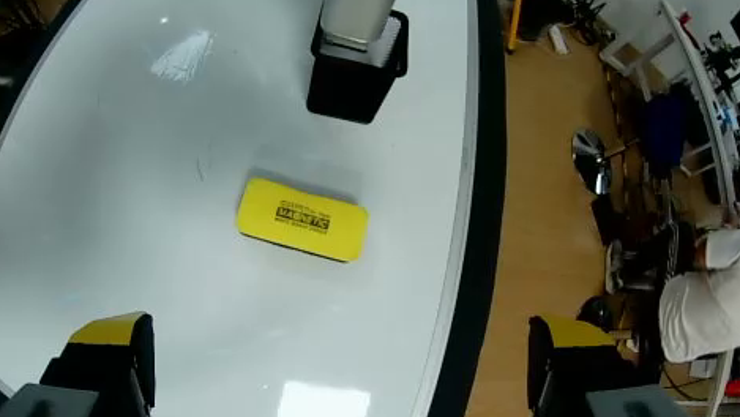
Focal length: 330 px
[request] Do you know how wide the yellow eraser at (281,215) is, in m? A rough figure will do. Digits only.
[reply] 0.05
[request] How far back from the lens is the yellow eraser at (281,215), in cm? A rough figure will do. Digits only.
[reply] 27
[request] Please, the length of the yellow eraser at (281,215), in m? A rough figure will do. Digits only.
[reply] 0.11
